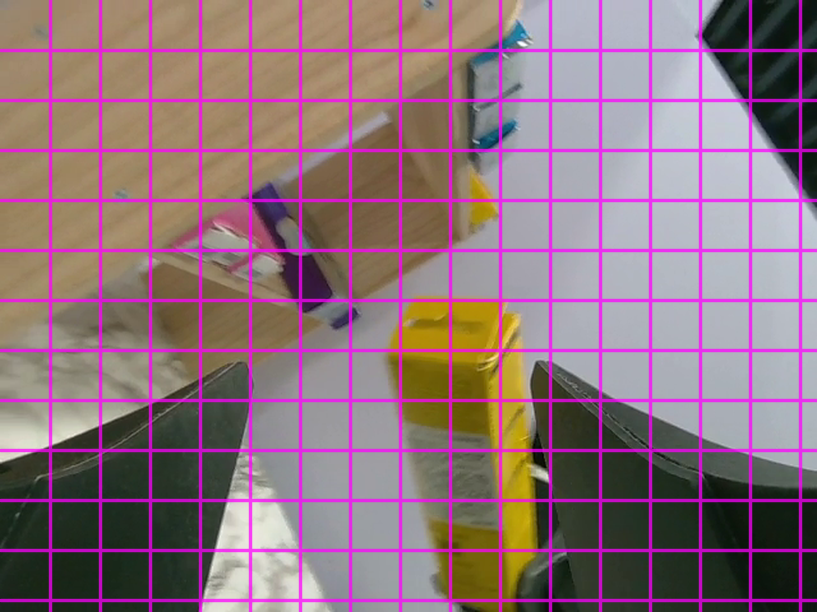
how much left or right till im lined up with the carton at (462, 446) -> 0.024 m right
